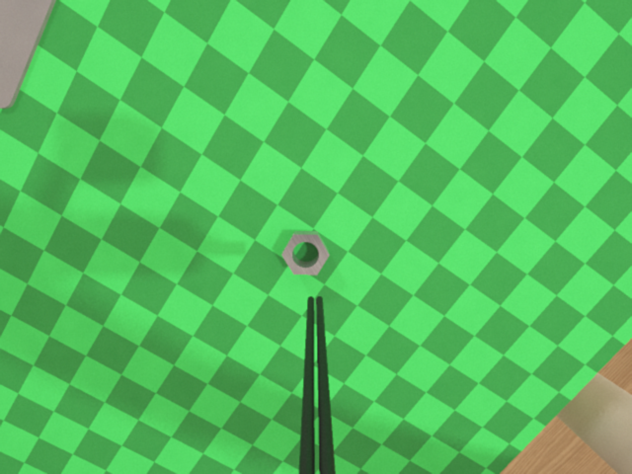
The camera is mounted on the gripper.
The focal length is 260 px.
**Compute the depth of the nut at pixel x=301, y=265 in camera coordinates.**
21.1 cm

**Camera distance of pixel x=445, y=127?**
20.4 cm

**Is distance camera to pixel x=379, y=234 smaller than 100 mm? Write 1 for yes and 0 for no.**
0

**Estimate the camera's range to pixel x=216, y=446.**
25.6 cm

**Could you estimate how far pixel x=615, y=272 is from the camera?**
22.7 cm

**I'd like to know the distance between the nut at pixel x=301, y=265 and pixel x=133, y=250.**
14.1 cm

